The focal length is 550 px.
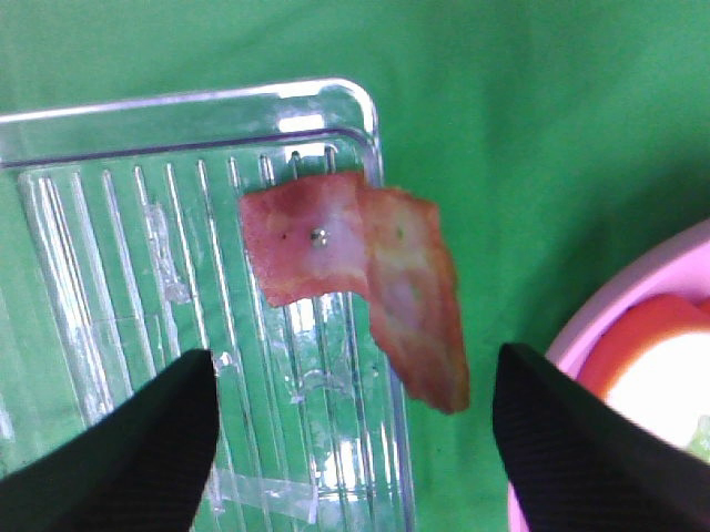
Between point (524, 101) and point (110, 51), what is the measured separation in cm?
13.4

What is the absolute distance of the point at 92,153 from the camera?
188 mm

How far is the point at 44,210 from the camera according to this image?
0.195 m

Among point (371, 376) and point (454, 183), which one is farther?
point (371, 376)

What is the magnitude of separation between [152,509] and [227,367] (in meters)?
0.125

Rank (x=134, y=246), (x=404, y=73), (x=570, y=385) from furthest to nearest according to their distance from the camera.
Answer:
1. (x=134, y=246)
2. (x=404, y=73)
3. (x=570, y=385)

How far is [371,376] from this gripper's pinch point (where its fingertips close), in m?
0.088

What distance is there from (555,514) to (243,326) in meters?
0.135

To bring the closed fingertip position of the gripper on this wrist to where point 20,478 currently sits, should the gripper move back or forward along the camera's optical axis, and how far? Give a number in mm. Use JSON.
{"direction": "back", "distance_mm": 49}

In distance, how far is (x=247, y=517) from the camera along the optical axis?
227 mm

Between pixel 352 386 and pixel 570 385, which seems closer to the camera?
pixel 570 385

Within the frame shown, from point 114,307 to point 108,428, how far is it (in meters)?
0.129

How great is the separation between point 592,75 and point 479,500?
6.48 inches

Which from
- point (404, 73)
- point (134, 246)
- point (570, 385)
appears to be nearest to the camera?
point (570, 385)

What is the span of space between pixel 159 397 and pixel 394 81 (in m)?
0.123

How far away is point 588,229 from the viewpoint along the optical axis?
0.187m

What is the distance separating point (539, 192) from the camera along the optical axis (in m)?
0.184

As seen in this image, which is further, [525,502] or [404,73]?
[404,73]

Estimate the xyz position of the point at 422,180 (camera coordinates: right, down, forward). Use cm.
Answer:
(2.3, -2.1, 18.5)

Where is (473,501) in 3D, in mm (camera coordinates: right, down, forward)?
(48, 104, 221)

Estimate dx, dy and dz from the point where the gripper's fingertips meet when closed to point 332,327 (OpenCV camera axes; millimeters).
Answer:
(-7, 0, 81)

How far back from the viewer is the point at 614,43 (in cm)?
17.1

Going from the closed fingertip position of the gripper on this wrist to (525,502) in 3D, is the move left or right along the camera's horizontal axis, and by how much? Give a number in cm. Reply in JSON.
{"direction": "right", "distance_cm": 3.3}

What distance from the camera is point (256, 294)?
200 millimetres

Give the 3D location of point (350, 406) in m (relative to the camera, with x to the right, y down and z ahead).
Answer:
(-0.001, 0.063, 0.210)

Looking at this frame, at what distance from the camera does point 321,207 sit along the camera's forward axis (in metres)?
0.185

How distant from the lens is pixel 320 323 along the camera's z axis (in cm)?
20.2
